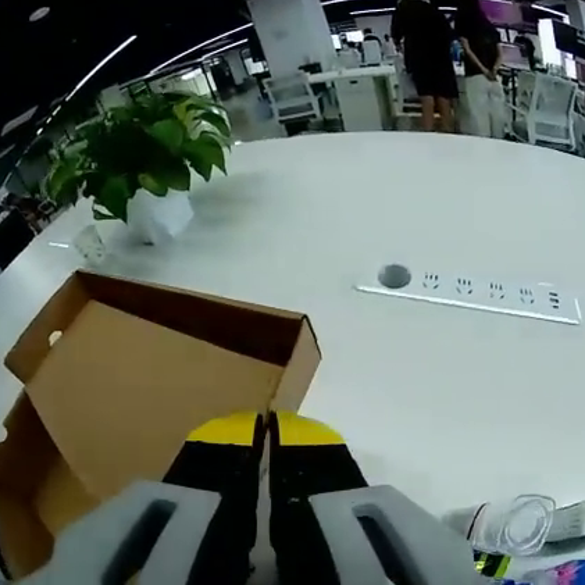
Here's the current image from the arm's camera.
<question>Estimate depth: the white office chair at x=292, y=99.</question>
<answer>268.1 cm</answer>
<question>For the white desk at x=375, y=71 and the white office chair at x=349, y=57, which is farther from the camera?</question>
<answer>The white office chair</answer>
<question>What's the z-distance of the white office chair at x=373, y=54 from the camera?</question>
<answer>363.9 cm</answer>
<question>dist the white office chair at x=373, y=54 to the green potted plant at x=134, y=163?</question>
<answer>516.4 cm</answer>
